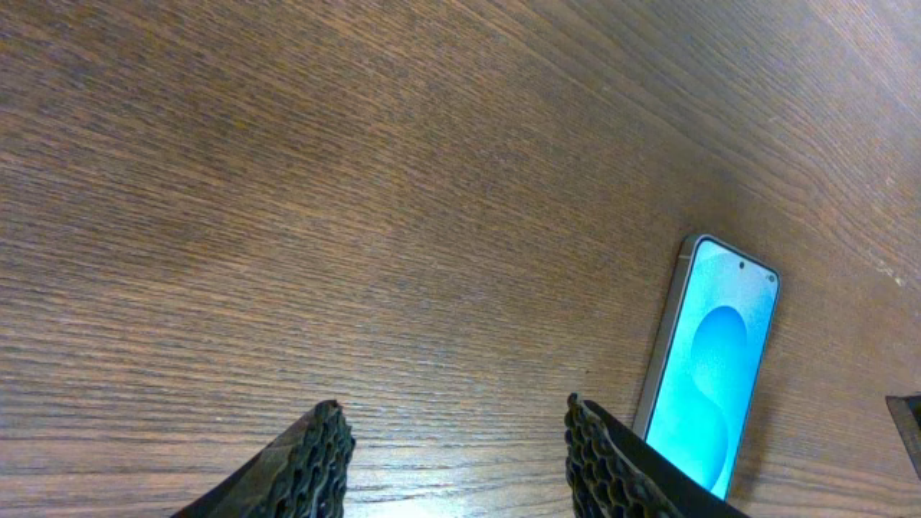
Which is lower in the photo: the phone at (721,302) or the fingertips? The fingertips.
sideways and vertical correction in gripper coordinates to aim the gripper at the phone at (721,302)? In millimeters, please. Right: 118 mm; down: 38 mm.
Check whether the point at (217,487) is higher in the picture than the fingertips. No.
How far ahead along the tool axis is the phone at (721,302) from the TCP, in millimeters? 110 mm.
